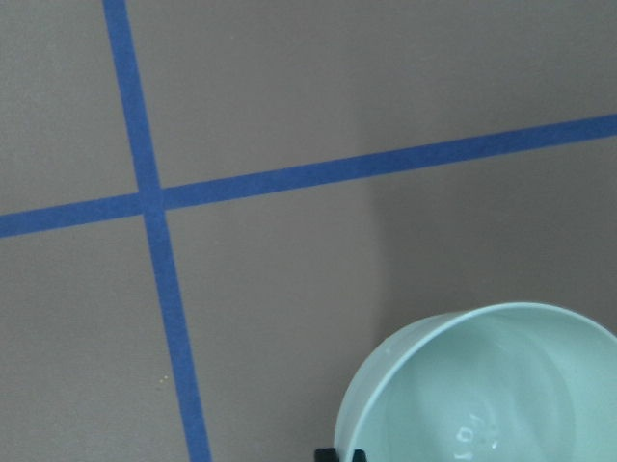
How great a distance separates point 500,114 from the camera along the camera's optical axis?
20.5 centimetres

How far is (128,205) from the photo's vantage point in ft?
0.666

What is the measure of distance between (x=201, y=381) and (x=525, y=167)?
179 millimetres

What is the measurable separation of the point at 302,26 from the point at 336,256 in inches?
4.15

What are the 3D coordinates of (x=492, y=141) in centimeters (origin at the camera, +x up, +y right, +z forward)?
(4.2, 8.4, 20.5)

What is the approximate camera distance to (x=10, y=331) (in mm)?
205

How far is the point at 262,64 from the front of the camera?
0.662 feet

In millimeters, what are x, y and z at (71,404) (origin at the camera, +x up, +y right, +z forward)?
(-80, -110, 206)

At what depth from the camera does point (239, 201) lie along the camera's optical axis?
0.204m

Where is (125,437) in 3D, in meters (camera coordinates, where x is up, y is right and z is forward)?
(-0.095, -0.085, 0.208)

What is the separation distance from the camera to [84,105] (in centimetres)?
20.1

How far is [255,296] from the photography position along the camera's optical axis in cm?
20.6

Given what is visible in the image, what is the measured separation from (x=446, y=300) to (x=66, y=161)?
0.185m

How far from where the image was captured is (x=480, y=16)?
7.99 inches

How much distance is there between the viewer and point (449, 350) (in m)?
0.204

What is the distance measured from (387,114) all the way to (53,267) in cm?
16.7

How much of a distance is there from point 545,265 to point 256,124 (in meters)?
0.148

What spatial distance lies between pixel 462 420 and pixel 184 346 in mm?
133
